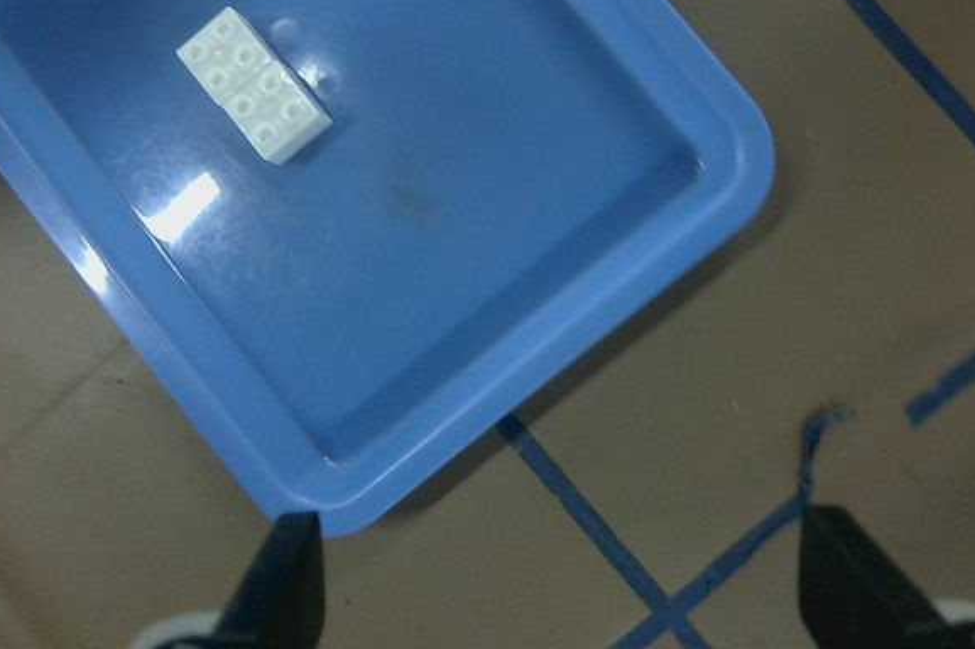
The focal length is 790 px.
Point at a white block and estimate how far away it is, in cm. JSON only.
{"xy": [227, 56], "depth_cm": 34.3}
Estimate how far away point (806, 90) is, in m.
0.34
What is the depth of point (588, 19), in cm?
34.5
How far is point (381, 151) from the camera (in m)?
0.36
